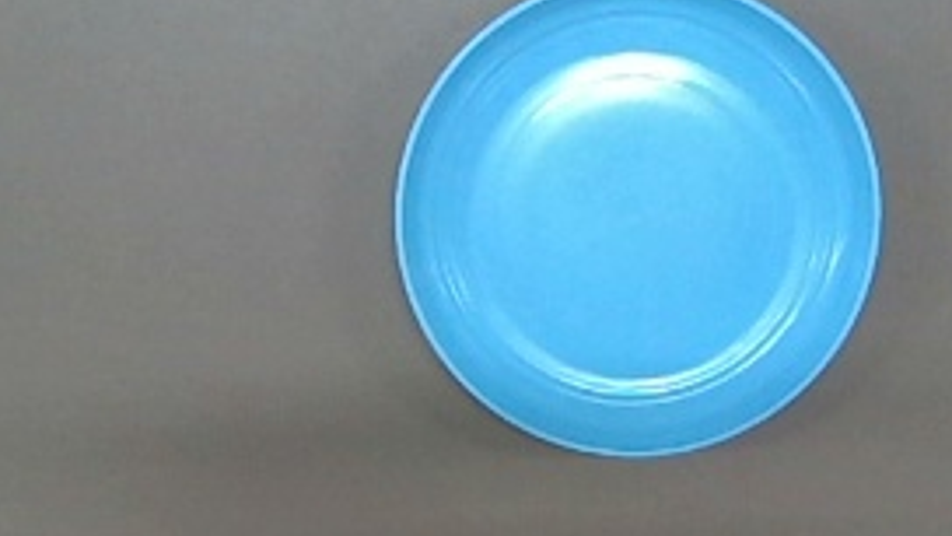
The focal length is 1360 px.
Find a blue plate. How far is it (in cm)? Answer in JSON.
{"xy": [638, 215], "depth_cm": 57.0}
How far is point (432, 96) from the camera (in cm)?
53.6
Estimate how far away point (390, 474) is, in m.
0.593
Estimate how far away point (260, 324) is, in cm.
58.2
